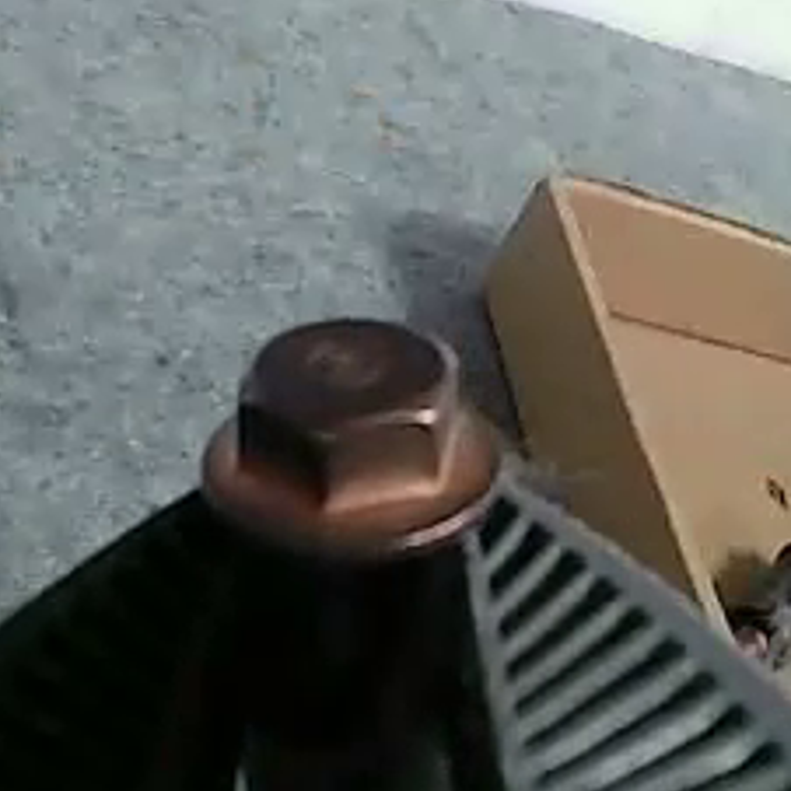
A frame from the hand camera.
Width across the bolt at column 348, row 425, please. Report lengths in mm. 18
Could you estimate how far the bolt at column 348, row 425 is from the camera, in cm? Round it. 11
